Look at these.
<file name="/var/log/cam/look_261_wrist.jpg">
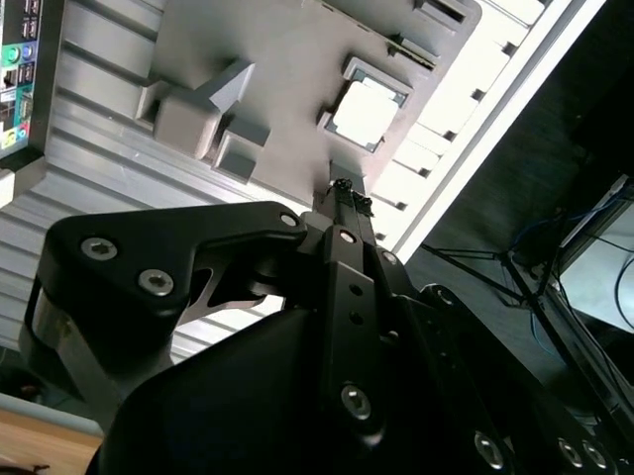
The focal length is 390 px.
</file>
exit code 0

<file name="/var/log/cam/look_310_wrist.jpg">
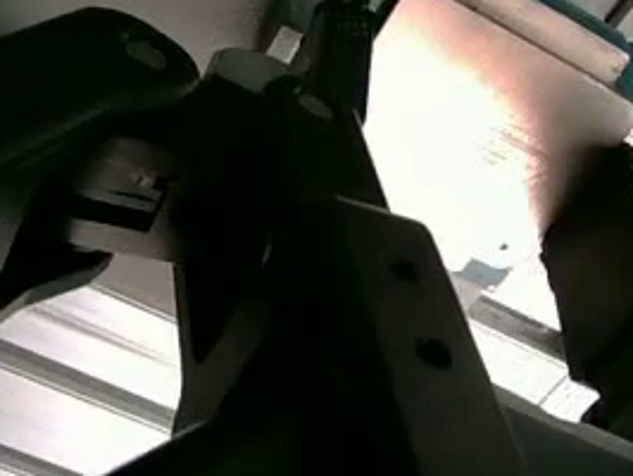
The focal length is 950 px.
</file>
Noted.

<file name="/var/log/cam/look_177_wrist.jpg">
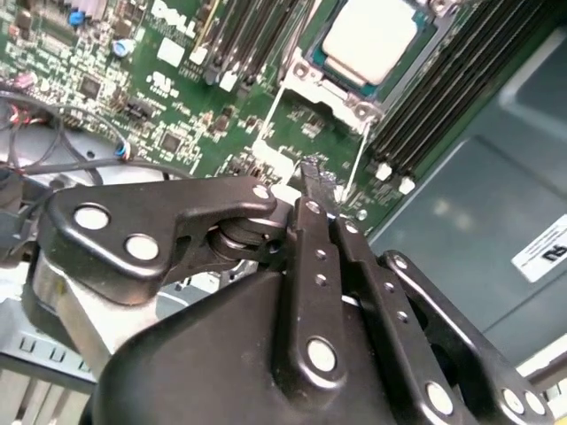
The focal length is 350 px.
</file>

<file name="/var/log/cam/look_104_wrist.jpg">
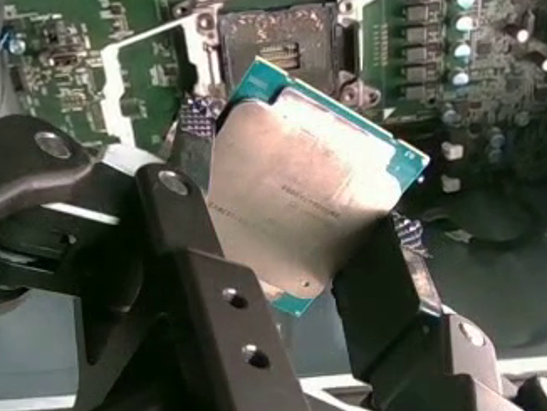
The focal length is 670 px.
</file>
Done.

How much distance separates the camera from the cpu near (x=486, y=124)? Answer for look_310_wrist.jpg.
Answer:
I'd say 0.141 meters.
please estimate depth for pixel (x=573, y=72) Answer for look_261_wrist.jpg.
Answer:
The depth is 1.084 meters.
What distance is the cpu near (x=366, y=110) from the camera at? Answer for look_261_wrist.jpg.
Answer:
Close to 0.317 meters.
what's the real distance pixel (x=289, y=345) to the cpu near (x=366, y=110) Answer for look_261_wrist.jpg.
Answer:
Close to 0.273 meters.
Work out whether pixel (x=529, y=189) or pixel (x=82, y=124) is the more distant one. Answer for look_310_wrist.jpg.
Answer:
Pixel (x=529, y=189).
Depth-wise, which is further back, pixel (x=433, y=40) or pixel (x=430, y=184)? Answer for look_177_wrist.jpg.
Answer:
I think pixel (x=430, y=184).
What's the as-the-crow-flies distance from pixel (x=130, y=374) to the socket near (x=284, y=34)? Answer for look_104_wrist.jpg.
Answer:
Somewhere around 0.274 meters.
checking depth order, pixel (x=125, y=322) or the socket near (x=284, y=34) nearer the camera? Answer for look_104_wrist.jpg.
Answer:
Pixel (x=125, y=322).
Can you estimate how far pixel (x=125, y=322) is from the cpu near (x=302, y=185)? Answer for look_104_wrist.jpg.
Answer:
0.052 meters or so.
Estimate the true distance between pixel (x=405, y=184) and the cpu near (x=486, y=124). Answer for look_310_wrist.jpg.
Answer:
0.016 meters
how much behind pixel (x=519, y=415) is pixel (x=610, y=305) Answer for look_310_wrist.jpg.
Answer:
Around 0.047 meters, I think.
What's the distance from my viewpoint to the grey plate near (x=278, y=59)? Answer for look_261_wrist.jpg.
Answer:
It's about 0.314 meters away.
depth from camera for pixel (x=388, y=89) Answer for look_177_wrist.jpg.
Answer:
Maybe 0.220 meters.
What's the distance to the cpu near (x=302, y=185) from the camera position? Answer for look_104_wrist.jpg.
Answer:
Approximately 0.139 meters.
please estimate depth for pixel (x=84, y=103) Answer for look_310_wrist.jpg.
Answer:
It's 0.098 meters away.
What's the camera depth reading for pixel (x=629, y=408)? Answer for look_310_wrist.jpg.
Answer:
Roughly 0.114 meters from the viewpoint.
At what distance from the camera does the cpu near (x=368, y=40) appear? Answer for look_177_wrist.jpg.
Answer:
Approximately 0.199 meters.
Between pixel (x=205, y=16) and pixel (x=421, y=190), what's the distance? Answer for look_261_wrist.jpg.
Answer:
About 0.237 meters.
